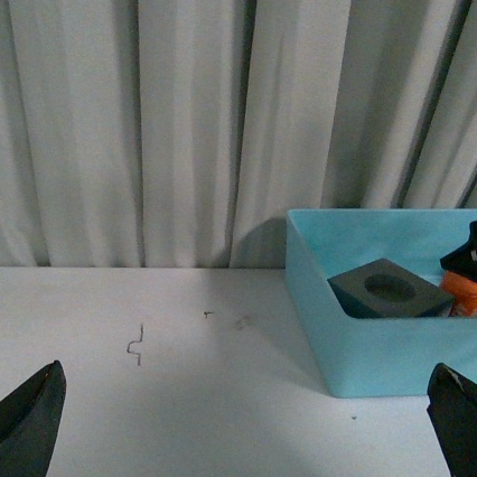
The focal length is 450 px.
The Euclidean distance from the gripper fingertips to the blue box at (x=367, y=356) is 13 inches.
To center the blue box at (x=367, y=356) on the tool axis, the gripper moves 6 inches to the right and 8 inches down.
